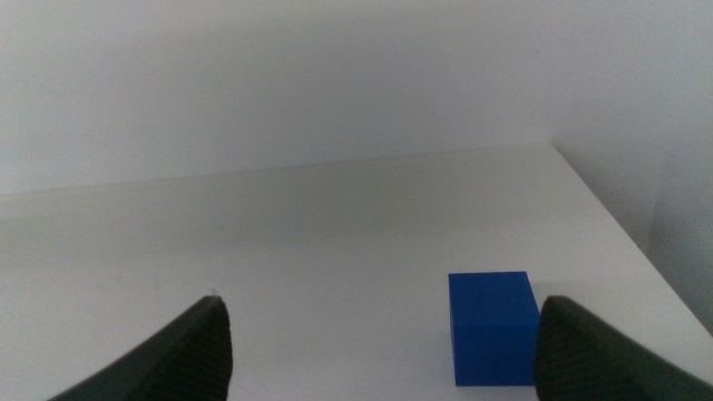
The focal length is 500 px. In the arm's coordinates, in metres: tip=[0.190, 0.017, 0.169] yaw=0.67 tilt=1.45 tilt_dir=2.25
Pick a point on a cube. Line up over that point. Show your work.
Cube: pixel (494, 326)
Spot straight below the gripper: below the picture
Offset right in the picture ≈ 0.062 m
Offset up in the picture ≈ 0.131 m
Picture right, in the arm's axes = (cos(yaw), sin(yaw)) = (cos(0.67), sin(0.67)) = (0.784, 0.621)
Picture up, in the arm's axes = (-sin(yaw), cos(yaw)) = (-0.621, 0.784)
Move = offset right × picture right + offset up × picture up = 0.062 × (0.784, 0.621) + 0.131 × (-0.621, 0.784) = (-0.033, 0.141) m
Goal = tip + move = (0.190, 0.017) + (-0.033, 0.141) = (0.157, 0.158) m
Distance to move = √((-0.033)² + 0.141²) = 0.145 m
Lined up to begin with (within 0.02 m)? 0.145 ≥ 0.02, so no
